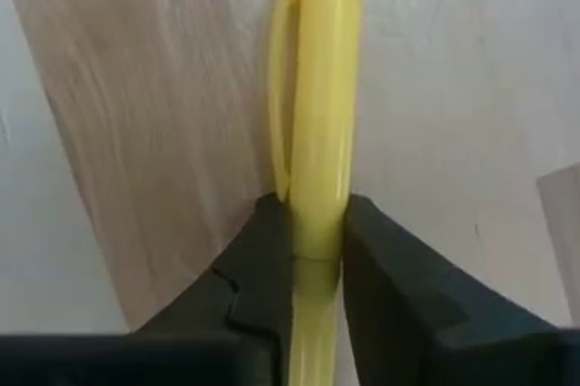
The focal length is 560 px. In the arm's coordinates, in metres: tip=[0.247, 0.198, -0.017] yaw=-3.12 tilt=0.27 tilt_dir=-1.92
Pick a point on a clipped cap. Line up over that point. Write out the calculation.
Clipped cap: at (317, 211)
Going straight down, the gripper lands at: (312, 220)
Error right in the image: about -0.002 m
Error up in the image: about 0.006 m
Image right, in the arm's axes = (cos(yaw), sin(yaw)) = (cos(-3.12), sin(-3.12)) = (-1.000, -0.022)
Image up, in the arm's axes = (-sin(yaw), cos(yaw)) = (0.022, -1.000)
Move = error right * image right + error up * image up = -0.002 * (-1.000, -0.022) + 0.006 * (0.022, -1.000) = (0.002, -0.006) m
Target = tip + move = (0.247, 0.198) + (0.002, -0.006) = (0.249, 0.192) m
Distance to move = sqrt(0.002^2 + (-0.006)^2) = 0.006 m
Already lined up (within 0.02 m)? 0.006 < 0.02, so yes
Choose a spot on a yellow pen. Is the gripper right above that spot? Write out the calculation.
Yellow pen: at (325, 72)
Going straight down, the gripper lands at: (312, 220)
Error right in the image: about 0.000 m
Error up in the image: about 0.029 m
Image right, in the arm's axes = (cos(yaw), sin(yaw)) = (cos(-3.12), sin(-3.12)) = (-1.000, -0.022)
Image up, in the arm's axes = (-sin(yaw), cos(yaw)) = (0.022, -1.000)
Move = error right * image right + error up * image up = 0.000 * (-1.000, -0.022) + 0.029 * (0.022, -1.000) = (0.001, -0.029) m
Target = tip + move = (0.247, 0.198) + (0.001, -0.029) = (0.248, 0.169) m
Distance to move = sqrt(0.001^2 + (-0.029)^2) = 0.029 m
Lined up (within 0.02 m)? 0.029 >= 0.02, so no
